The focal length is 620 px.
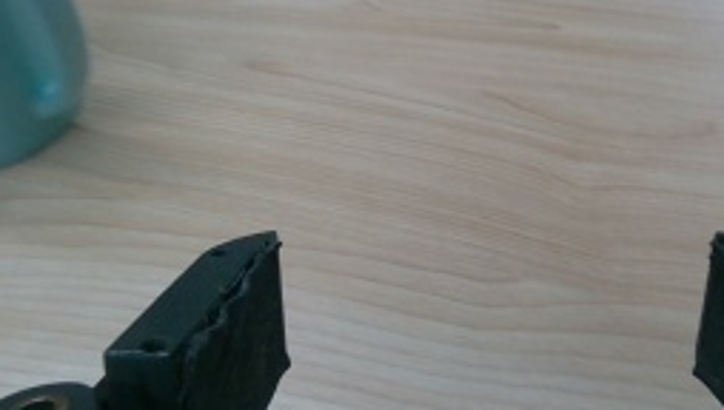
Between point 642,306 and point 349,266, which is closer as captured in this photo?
point 642,306

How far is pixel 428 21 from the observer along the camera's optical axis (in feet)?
1.051

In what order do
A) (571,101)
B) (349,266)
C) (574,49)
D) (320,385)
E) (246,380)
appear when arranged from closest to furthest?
1. (246,380)
2. (320,385)
3. (349,266)
4. (571,101)
5. (574,49)

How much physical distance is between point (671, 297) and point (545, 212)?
0.055 metres

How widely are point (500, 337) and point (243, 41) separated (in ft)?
0.686

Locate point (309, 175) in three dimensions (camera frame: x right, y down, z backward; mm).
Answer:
(-20, -12, -257)

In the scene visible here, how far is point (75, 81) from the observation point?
10.25 inches

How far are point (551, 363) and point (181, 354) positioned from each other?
5.77 inches

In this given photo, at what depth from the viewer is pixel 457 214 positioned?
0.761 feet

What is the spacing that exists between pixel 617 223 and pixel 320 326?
11.3 centimetres

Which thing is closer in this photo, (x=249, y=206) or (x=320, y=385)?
(x=320, y=385)

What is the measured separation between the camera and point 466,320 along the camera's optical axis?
20.2cm

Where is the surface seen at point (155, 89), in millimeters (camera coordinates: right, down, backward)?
(-96, -54, -308)

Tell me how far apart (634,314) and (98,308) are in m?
0.184

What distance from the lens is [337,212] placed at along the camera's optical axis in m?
0.242

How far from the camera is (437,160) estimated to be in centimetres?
25.3

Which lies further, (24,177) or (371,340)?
(24,177)

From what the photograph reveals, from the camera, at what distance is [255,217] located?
0.245 meters

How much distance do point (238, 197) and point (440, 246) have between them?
3.32 inches

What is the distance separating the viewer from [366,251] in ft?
0.743

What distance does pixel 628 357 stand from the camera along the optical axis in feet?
0.605

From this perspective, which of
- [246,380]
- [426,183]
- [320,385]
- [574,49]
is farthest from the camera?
[574,49]

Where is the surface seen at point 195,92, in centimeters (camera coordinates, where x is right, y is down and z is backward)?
(-7.6, -5.2, -30.3)
